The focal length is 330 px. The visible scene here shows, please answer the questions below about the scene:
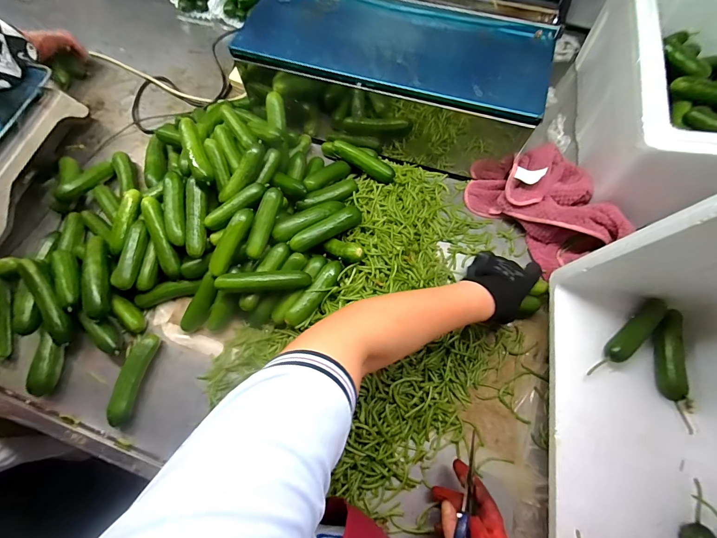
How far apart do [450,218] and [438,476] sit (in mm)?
402

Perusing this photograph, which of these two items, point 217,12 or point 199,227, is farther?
point 217,12

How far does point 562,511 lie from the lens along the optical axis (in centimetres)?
38.9

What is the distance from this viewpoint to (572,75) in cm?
72.4

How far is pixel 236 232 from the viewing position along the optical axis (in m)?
0.483

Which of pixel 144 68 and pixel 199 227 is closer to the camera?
pixel 199 227

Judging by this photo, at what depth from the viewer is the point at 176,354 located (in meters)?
0.509

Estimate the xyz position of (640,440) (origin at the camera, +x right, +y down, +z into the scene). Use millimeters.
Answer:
(357, 218, 417)

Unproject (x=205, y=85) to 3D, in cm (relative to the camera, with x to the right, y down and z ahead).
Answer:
(-33.3, -39.8, 71.6)

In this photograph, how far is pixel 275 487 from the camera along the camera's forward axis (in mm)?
173

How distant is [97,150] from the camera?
656mm

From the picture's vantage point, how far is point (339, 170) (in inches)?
23.07

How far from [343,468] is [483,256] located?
342 millimetres

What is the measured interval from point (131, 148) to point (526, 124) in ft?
2.354

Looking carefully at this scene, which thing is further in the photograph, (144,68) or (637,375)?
(144,68)

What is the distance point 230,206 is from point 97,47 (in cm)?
68.7

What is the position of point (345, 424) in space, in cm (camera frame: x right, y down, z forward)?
(-1.0, 11.8, 24.9)

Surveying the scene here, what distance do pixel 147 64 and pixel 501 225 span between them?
83.3cm

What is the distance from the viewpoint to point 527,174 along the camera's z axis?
1.736 feet

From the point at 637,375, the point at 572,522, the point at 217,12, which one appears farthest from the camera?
the point at 217,12

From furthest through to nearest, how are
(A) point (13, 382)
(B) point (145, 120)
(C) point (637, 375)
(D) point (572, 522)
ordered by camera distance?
(B) point (145, 120) → (A) point (13, 382) → (C) point (637, 375) → (D) point (572, 522)

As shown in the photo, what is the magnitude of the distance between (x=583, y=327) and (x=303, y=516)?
458 millimetres

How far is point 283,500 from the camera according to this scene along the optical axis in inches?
6.78
